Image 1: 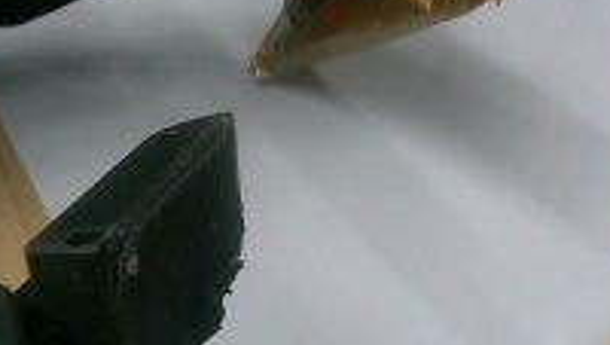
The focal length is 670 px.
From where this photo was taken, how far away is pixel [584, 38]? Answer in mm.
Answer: 460 millimeters.
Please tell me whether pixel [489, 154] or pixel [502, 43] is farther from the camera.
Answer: Pixel [502, 43].
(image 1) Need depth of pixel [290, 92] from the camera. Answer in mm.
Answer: 415 millimeters.
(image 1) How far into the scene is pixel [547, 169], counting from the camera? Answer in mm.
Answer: 351 millimeters.
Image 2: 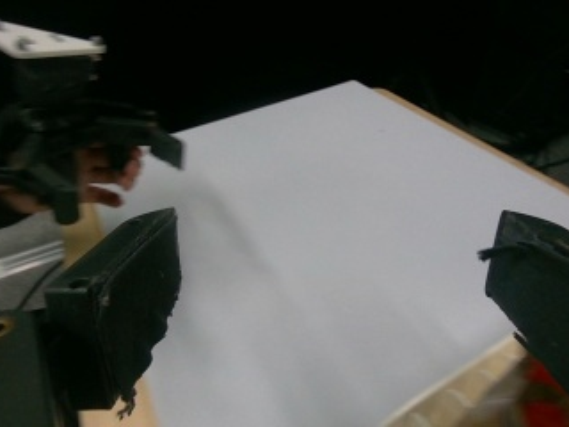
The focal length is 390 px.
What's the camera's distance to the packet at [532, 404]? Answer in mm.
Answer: 227 millimeters.
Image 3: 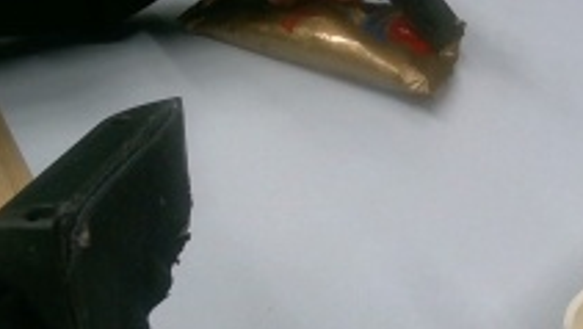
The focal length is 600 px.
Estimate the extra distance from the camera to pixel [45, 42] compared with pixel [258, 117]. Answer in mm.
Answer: 62 millimeters.
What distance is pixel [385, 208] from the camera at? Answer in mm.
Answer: 312 millimeters.
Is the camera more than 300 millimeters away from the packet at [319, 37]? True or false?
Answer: True.
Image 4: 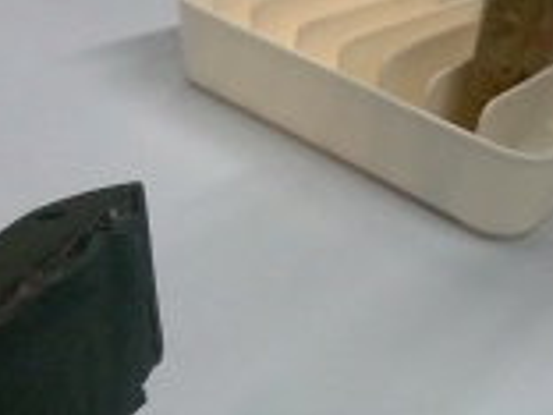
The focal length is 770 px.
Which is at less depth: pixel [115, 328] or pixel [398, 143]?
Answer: Pixel [115, 328].
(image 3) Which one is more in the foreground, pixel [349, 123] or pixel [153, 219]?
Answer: Pixel [153, 219].
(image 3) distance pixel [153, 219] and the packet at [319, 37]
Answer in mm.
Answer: 318 millimeters.
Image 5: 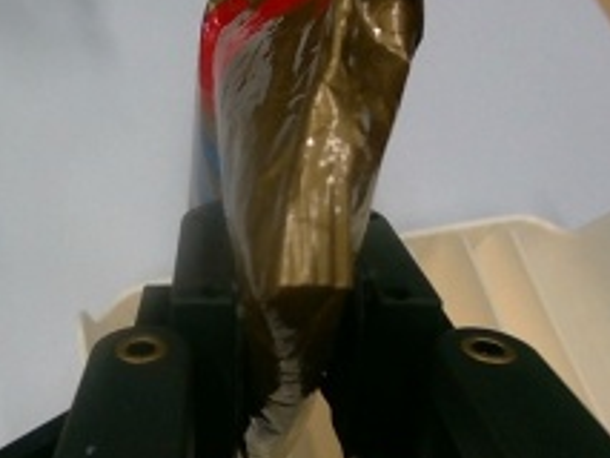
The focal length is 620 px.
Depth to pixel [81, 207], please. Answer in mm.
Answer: 326 millimeters.
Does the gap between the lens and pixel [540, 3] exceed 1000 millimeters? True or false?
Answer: False.
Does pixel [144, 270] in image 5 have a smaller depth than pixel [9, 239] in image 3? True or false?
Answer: False.
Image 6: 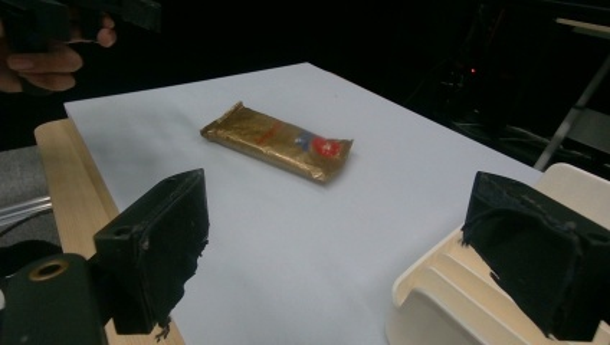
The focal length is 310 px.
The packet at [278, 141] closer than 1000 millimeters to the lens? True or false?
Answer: True.
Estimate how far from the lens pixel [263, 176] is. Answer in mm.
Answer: 390 millimeters.
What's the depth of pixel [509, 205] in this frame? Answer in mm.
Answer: 73 millimeters.
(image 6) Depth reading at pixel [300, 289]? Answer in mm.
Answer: 267 millimeters.
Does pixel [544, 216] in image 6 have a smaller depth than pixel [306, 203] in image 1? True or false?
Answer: True.
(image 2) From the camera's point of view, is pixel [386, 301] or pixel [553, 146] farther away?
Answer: Pixel [553, 146].
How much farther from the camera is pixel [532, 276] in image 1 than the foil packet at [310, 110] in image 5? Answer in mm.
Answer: 224 millimeters.
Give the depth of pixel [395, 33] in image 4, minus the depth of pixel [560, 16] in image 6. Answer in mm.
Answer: -654 millimeters.
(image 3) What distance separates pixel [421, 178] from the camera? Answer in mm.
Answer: 329 millimeters.
